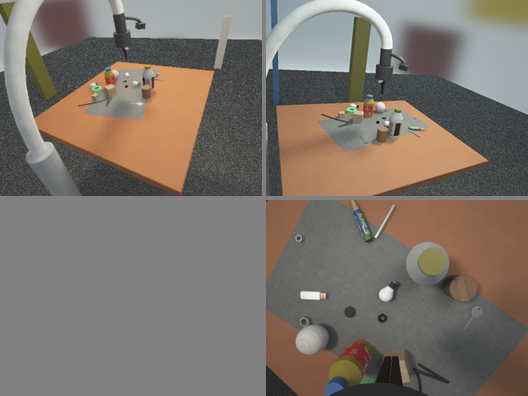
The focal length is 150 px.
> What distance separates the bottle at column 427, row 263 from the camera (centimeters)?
around 16.0 cm
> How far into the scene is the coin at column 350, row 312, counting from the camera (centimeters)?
around 31.2 cm
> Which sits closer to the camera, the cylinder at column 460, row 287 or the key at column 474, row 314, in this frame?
the cylinder
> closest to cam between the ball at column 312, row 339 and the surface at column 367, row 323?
the ball at column 312, row 339
